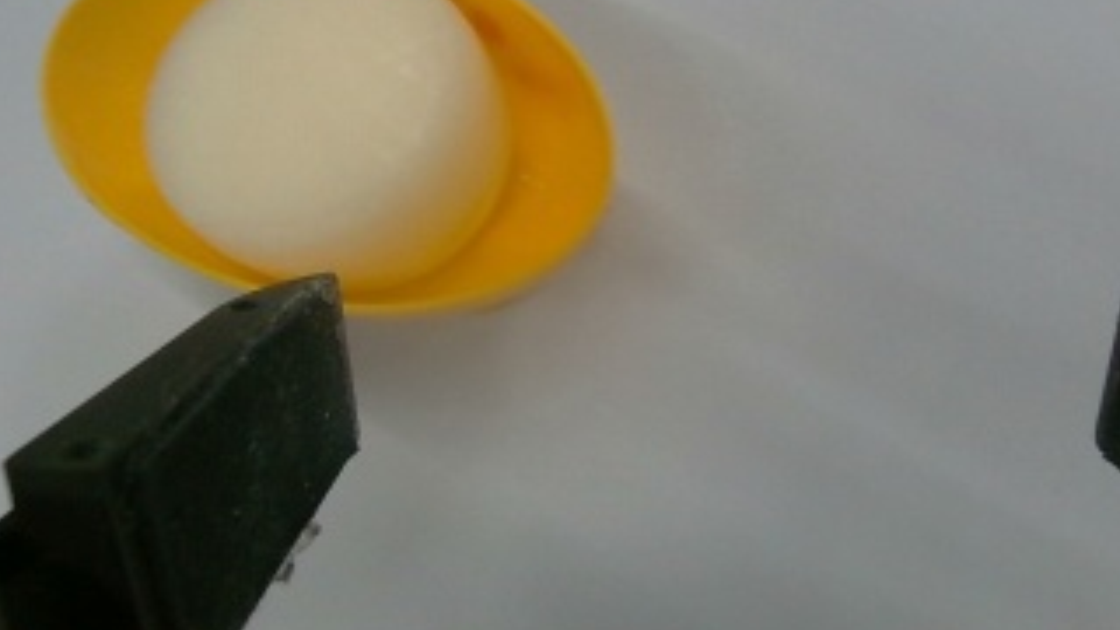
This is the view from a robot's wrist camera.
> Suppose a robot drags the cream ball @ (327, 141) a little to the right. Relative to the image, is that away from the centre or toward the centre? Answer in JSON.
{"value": "toward the centre"}
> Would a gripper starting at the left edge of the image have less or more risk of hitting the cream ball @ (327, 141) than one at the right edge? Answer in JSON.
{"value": "more"}
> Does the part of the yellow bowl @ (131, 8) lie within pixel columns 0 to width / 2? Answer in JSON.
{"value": "yes"}
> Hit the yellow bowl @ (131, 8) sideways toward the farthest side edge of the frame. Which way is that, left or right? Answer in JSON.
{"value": "right"}
